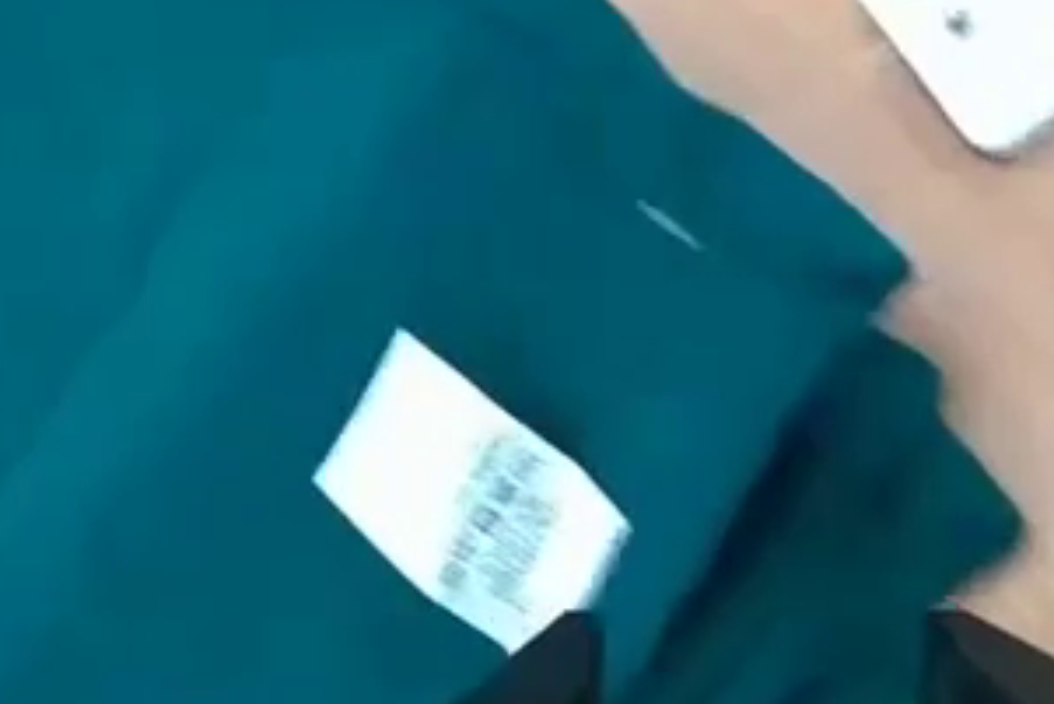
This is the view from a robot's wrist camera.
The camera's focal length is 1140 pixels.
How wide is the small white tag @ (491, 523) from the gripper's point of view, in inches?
1.1 in

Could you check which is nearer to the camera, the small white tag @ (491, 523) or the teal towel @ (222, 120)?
the small white tag

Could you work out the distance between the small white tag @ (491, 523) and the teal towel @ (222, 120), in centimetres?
9.3 cm

